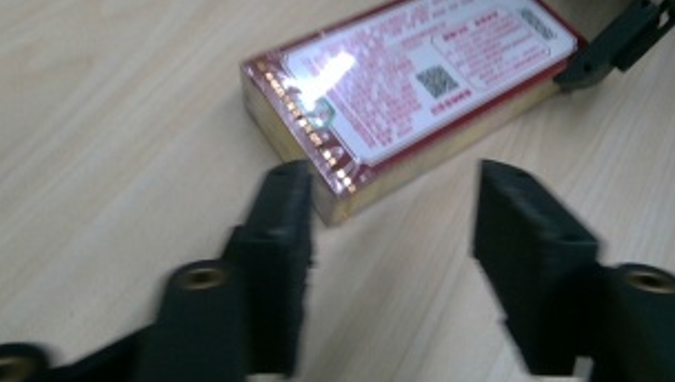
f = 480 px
**Question:** how far away is the box @ [416, 92] from the point at [94, 3]
**Answer:** 0.136 metres

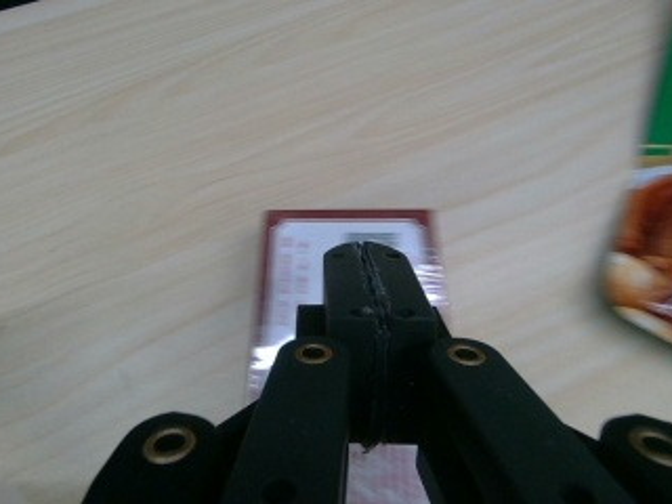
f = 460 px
**Question:** how far away is the box @ [297, 276] from the point at [93, 150]
**Answer:** 0.130 metres

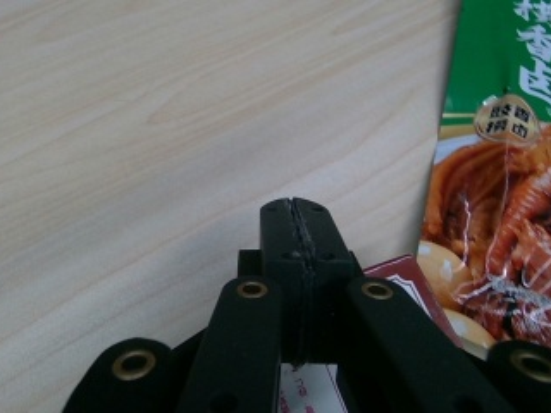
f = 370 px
**Question:** how far away is the point at [298, 295] from the point at [381, 50]
**Answer:** 0.144 metres

